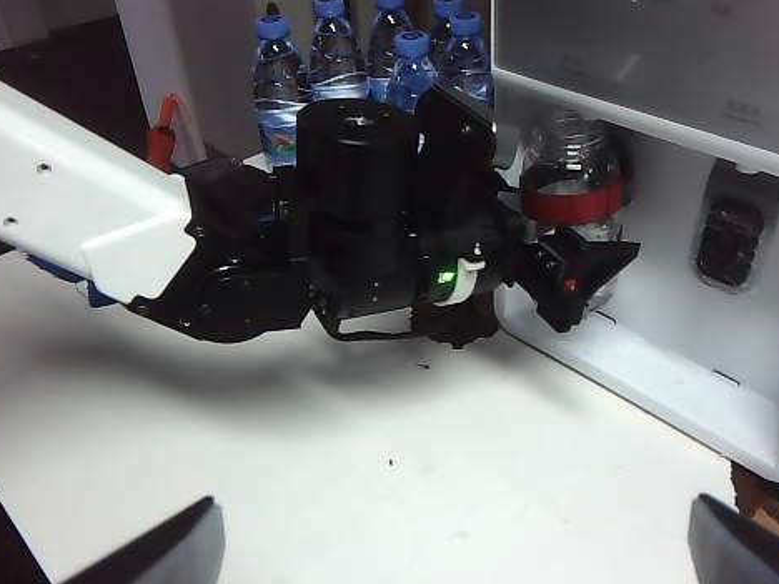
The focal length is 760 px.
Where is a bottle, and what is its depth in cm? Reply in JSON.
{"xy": [337, 67], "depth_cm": 84.9}
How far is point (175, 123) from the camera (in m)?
2.28
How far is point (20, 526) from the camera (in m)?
0.50
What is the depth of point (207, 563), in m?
0.09
